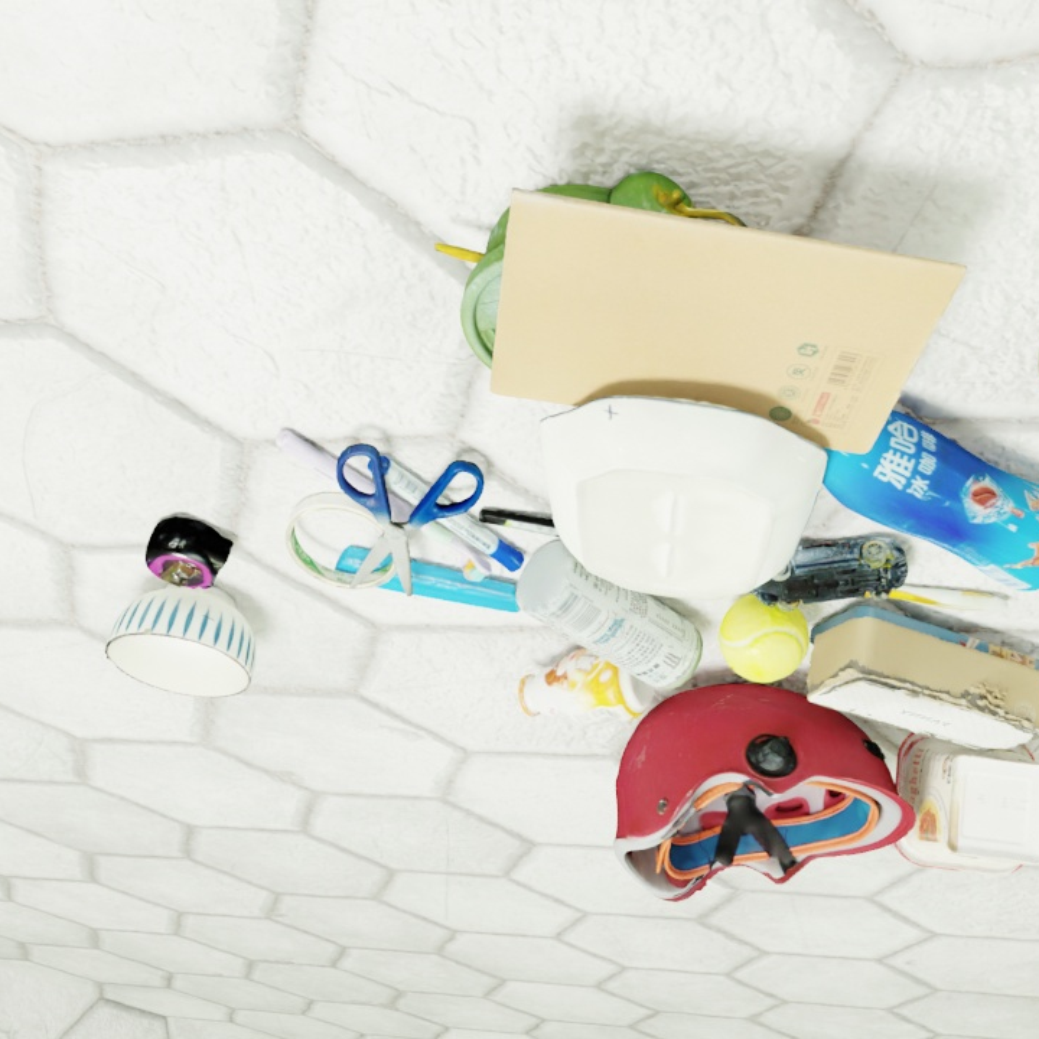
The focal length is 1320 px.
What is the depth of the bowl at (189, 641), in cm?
107.6
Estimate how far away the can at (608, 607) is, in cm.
97.3
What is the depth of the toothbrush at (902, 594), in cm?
93.7
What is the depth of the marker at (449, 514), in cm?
92.1
